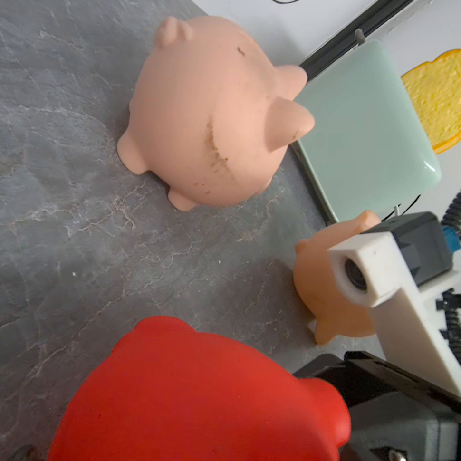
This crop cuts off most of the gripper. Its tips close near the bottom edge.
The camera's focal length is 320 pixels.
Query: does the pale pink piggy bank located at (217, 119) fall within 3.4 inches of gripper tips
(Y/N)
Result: N.
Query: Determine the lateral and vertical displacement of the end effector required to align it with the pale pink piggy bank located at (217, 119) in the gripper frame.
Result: 0.7 inches right and 3.1 inches up.
